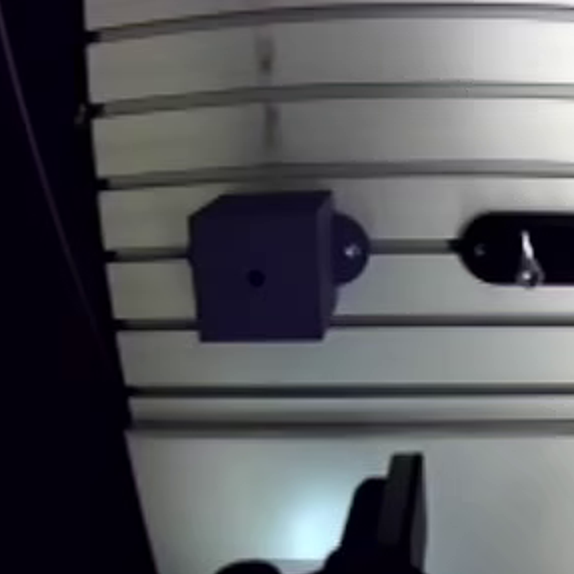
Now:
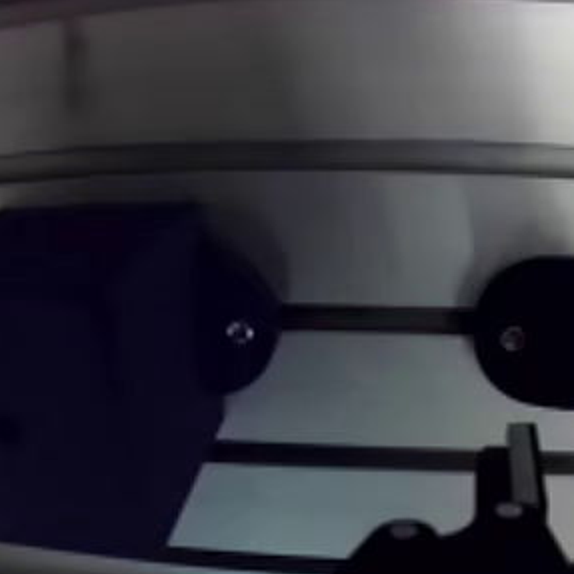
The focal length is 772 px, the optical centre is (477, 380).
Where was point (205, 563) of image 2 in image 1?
[311, 394]
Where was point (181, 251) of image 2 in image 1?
[327, 210]
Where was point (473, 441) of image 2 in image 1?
[462, 308]
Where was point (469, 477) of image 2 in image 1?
[461, 329]
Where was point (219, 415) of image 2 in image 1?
[336, 296]
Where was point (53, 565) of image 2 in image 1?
[218, 408]
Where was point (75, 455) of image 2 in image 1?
[287, 289]
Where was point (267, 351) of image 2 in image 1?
[363, 262]
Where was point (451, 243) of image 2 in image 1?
[450, 207]
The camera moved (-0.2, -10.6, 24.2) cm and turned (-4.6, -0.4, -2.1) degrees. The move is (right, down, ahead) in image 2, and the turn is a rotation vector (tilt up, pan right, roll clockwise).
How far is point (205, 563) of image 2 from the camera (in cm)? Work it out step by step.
In image 1: (311, 394)
Lens distortion: too large to triangulate
Depth by eye ≈ 27.7 cm
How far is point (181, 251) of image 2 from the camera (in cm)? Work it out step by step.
In image 1: (327, 210)
Lens distortion: too large to triangulate
Depth by eye ≈ 19.7 cm
